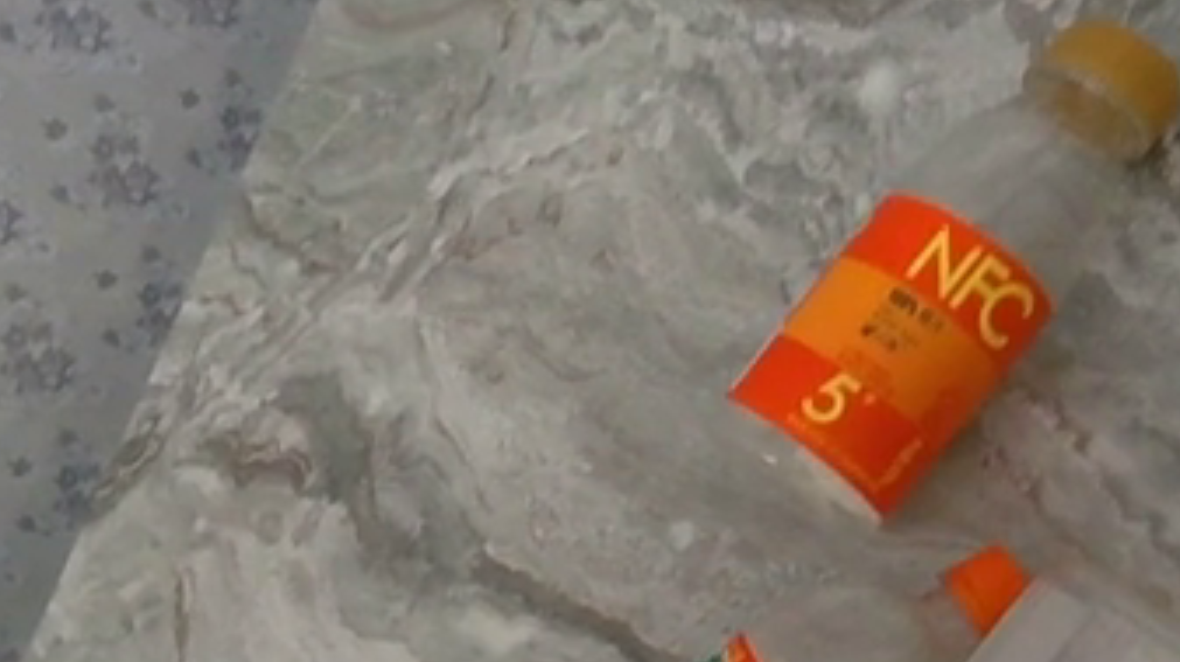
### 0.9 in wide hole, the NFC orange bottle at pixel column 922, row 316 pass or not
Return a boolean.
false

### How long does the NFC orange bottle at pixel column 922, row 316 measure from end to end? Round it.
6 in

